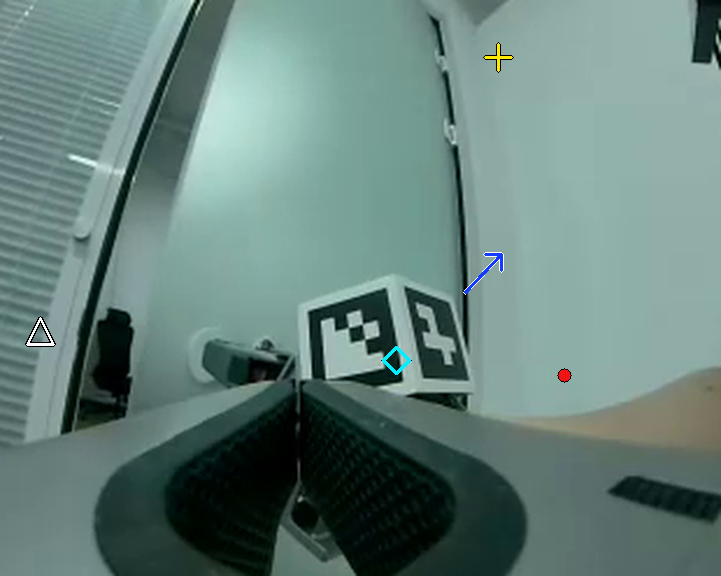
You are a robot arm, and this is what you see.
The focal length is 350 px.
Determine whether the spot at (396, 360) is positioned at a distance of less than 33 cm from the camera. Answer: yes
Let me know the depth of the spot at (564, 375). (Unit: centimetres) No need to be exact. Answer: 93
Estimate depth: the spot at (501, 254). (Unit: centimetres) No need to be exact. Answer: 103
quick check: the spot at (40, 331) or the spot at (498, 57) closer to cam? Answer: spot at (40, 331)
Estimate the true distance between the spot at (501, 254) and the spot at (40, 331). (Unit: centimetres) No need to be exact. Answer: 111
